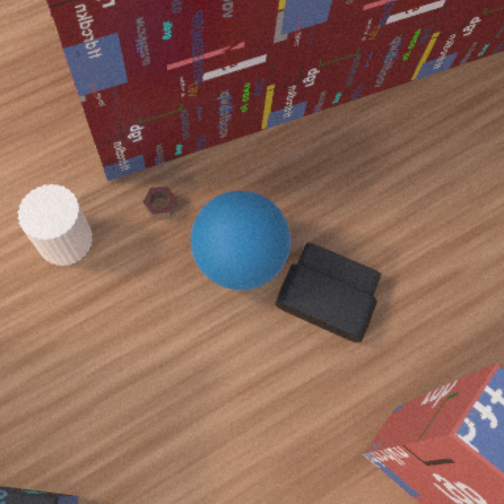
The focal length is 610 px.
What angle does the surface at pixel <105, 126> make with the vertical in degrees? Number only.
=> 0
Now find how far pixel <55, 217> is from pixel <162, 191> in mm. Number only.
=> 51
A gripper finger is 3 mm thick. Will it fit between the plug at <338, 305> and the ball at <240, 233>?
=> yes
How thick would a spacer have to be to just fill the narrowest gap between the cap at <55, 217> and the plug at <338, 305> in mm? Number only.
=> 82
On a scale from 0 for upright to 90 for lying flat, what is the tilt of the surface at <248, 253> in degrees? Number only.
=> 53
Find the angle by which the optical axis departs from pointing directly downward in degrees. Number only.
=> 21
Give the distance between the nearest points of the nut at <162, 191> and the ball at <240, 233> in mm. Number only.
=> 17
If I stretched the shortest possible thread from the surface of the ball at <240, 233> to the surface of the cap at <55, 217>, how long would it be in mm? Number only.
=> 44
